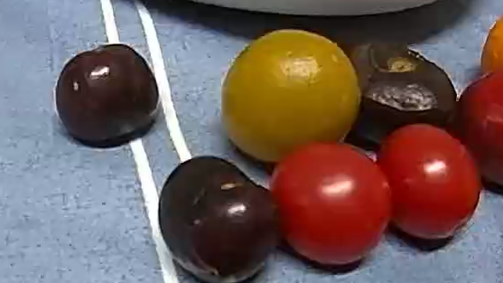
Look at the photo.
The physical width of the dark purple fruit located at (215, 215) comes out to 30 mm.
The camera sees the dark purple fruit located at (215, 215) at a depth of 127 mm.
